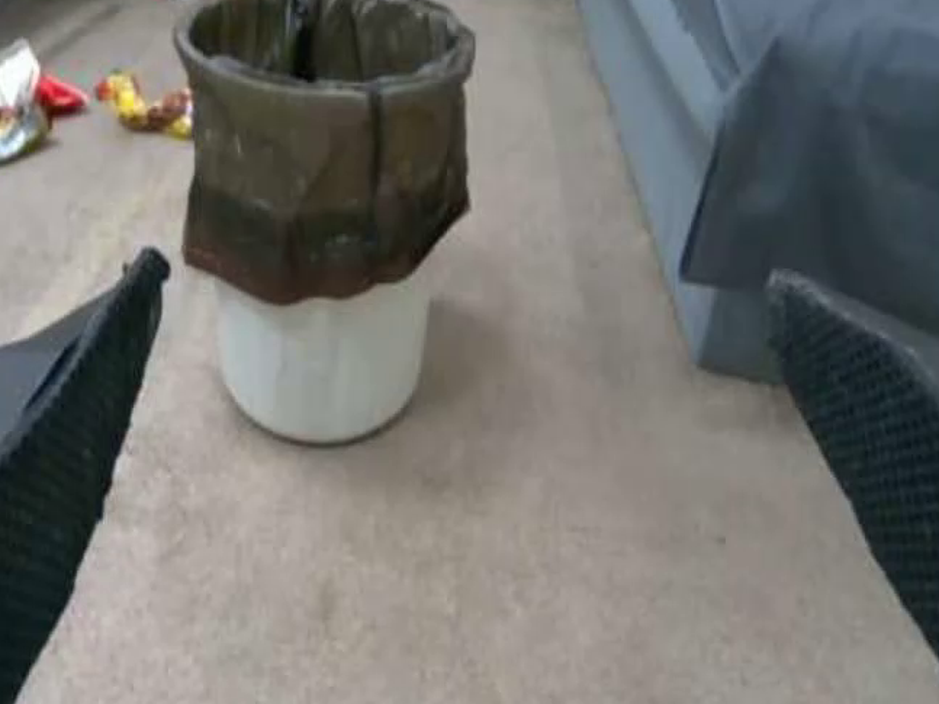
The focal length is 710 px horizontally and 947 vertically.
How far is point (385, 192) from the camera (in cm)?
52.8
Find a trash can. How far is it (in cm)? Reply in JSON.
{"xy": [333, 221], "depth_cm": 52.1}
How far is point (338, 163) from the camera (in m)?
0.50
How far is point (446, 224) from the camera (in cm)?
58.7
